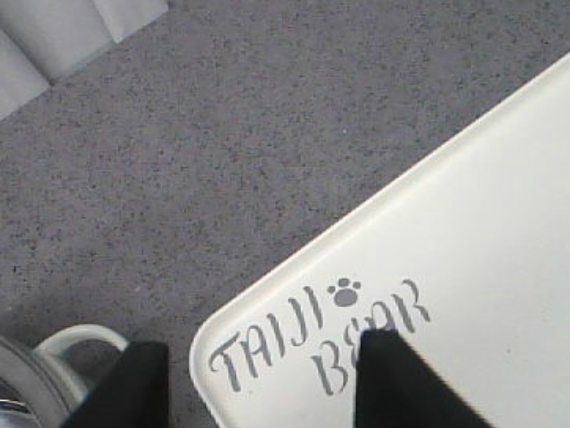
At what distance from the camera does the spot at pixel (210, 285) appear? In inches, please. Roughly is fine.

Somewhere near 20 in.

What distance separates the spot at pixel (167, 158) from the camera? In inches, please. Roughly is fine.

Estimated at 23 in.

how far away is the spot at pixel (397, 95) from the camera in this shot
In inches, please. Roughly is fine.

Roughly 22 in.

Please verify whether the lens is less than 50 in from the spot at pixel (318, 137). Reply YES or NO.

YES

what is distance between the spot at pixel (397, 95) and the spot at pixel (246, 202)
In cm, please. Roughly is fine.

Best guess: 13 cm.

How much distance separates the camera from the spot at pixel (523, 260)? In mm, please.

I'd say 475 mm.

